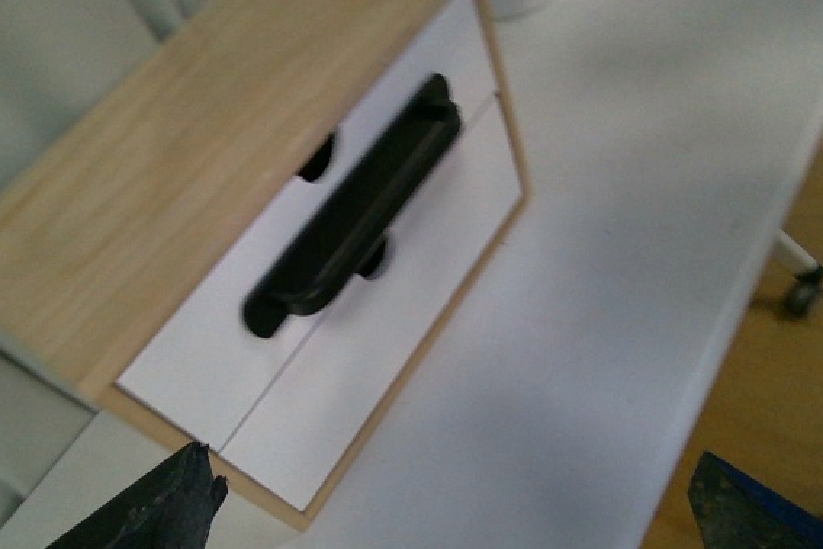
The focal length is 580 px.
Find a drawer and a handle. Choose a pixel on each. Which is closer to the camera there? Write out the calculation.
Drawer: at (295, 434), depth ≈ 37.1 cm
Handle: at (337, 246), depth ≈ 31.3 cm
Comparison: 31.3 < 37.1
Closer to the camera: handle
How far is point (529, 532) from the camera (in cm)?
35.5
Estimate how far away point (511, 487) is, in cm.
37.5
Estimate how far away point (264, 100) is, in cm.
34.5
